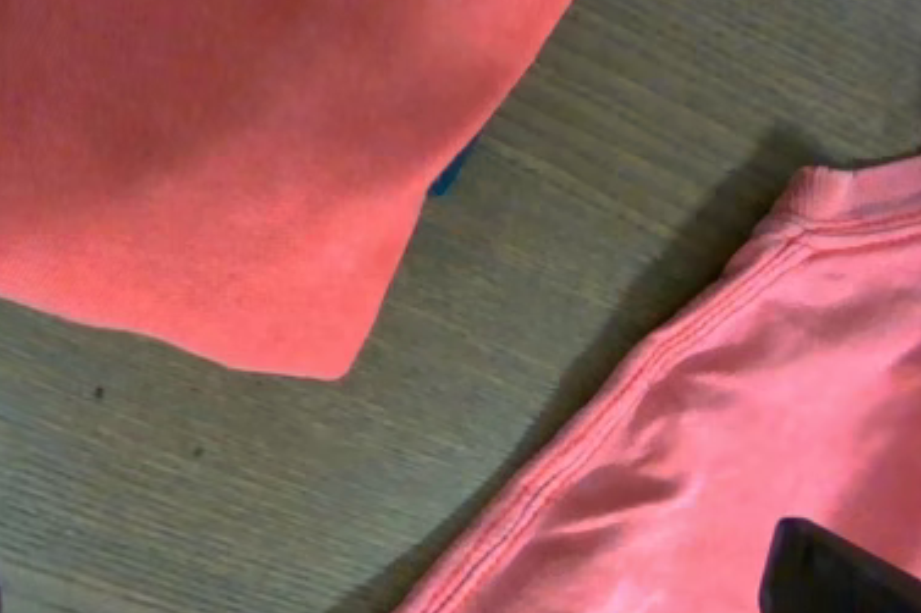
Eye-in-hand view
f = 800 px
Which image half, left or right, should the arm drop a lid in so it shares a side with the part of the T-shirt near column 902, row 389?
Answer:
Right.
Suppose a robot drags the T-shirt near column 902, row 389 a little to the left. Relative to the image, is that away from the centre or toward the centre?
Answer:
Toward the centre.
